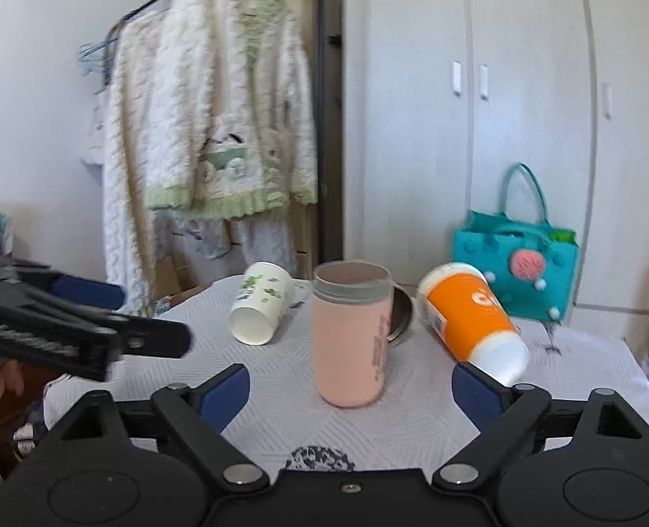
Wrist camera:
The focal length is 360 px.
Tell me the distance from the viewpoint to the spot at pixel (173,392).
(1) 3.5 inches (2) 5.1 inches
(1)
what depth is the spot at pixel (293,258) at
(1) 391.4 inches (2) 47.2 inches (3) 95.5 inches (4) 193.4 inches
(2)
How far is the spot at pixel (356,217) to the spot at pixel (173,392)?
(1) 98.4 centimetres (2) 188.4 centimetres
(1)
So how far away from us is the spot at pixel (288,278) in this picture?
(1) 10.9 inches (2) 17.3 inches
(2)
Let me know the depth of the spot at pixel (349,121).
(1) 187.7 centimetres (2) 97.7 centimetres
(2)
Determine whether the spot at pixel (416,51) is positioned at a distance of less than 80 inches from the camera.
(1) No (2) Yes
(2)
